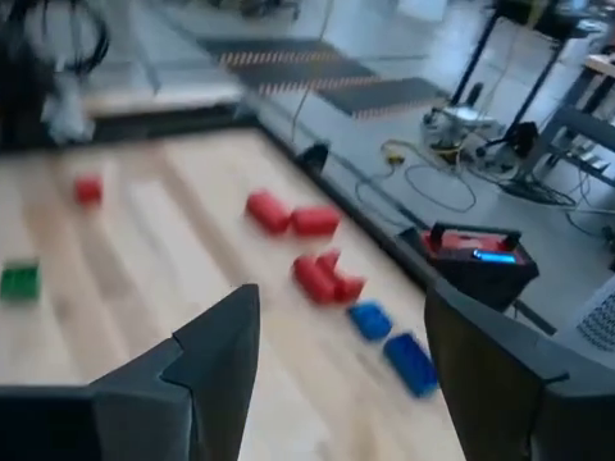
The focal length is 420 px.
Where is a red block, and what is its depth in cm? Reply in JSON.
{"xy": [86, 183], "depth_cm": 52.8}
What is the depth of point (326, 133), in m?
2.887
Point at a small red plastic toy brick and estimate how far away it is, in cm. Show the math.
Pixel: (265, 209)
Endpoints: (251, 194), (286, 228)
Size in pixels = sqrt((286 - 251)^2 + (228 - 194)^2) = 49 px
Real size: about 6.9 cm
Distance = focal length * real size / size in pixels = 420 * 6.9 / 49 = 59.1 cm
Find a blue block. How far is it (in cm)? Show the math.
Pixel: (405, 354)
Endpoints: (394, 337), (431, 391)
Size in pixels = sqrt((431 - 394)^2 + (391 - 337)^2) = 65 px
Real size: about 6.5 cm
Distance = focal length * real size / size in pixels = 420 * 6.5 / 65 = 42.0 cm
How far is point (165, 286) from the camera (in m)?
0.463
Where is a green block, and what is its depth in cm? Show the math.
Pixel: (21, 273)
Endpoints: (0, 281), (39, 281)
Size in pixels = 39 - 0 = 39 px
Real size: about 3.6 cm
Distance = focal length * real size / size in pixels = 420 * 3.6 / 39 = 38.8 cm
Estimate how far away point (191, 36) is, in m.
3.813
